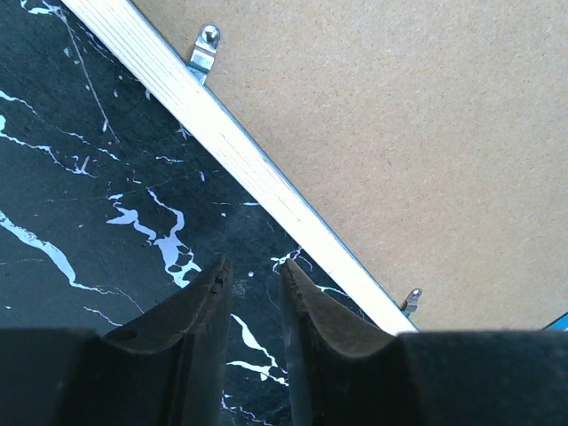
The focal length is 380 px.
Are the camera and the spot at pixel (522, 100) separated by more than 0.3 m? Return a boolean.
false
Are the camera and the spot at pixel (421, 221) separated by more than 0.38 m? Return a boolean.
false
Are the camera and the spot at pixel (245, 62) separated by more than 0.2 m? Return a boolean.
false
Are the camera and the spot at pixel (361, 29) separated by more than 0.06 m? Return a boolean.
true
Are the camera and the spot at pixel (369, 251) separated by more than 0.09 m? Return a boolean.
true
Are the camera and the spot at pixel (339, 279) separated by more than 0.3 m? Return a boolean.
false
